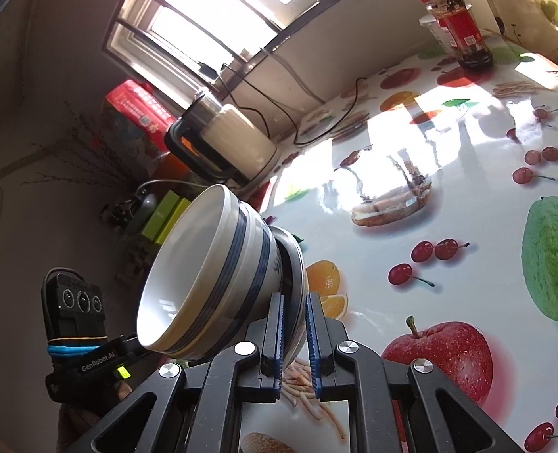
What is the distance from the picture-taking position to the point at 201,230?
6.95 inches

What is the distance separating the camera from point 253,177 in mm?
546

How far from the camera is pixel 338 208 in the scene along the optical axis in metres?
0.28

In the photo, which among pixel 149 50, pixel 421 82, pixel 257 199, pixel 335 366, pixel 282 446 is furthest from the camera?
pixel 149 50

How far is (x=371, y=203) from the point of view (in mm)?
244

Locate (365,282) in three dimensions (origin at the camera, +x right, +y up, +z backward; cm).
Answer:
(7.3, -4.7, -19.3)

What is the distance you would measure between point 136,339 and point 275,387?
0.14 meters

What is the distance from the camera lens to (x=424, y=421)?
0.04m

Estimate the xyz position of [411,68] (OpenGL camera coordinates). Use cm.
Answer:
(26.1, 32.4, -36.1)

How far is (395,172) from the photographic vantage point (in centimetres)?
24.2

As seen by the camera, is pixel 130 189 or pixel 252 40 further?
pixel 130 189

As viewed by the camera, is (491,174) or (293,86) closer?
(491,174)

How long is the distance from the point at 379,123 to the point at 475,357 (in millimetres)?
333

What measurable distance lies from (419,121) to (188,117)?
43.8 centimetres

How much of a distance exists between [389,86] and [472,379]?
1.578 ft

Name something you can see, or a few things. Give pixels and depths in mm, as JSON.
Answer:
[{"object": "bowls", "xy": [211, 276], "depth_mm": 98}]

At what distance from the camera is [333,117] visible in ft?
1.55

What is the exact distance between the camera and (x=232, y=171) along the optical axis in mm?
524
